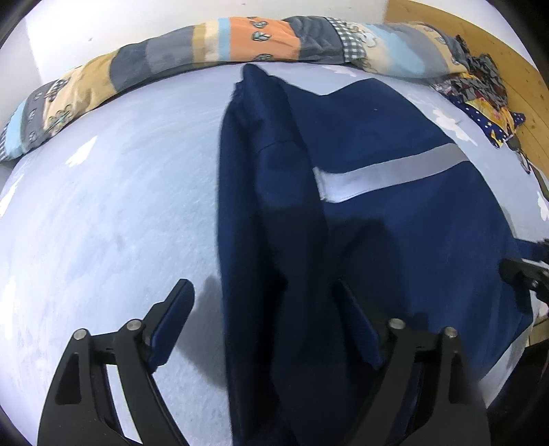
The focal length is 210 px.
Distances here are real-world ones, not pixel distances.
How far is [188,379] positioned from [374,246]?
142mm

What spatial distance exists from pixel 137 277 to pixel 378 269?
0.16 m

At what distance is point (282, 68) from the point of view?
0.39 m

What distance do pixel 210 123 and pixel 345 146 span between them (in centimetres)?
15.3

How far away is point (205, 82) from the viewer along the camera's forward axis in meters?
0.35

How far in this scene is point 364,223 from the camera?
0.13 meters

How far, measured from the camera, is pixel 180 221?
0.15 m

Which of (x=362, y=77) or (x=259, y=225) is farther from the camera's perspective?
(x=362, y=77)

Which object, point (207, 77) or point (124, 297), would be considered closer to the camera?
point (124, 297)

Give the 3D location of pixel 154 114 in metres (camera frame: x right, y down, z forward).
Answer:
(-0.181, -0.180, 0.284)

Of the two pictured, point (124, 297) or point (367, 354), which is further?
point (124, 297)

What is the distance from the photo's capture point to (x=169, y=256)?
0.436 feet

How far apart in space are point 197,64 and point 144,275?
1.624ft

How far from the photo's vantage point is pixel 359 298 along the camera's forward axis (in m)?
0.09

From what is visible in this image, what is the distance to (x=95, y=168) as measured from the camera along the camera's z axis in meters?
0.21

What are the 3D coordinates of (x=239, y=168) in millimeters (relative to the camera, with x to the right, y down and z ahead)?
(-16, -36, 138)

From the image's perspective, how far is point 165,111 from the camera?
0.28 meters
